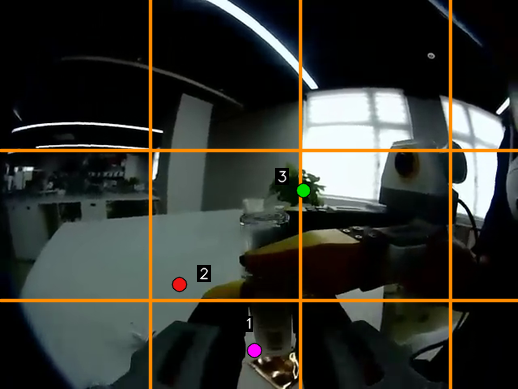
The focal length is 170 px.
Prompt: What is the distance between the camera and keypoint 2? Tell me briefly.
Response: The range from the camera to keypoint 2 is 0.294 metres.

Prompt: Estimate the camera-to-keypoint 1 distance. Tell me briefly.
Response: Keypoint 1 has a depth from the camera of 0.162 metres.

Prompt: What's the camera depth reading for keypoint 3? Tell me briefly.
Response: Along the camera's viewing axis, keypoint 3 is 1.031 metres out.

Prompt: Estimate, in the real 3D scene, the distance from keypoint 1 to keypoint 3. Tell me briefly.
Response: The 3D distance between keypoint 1 and keypoint 3 comes to 0.942 metres.

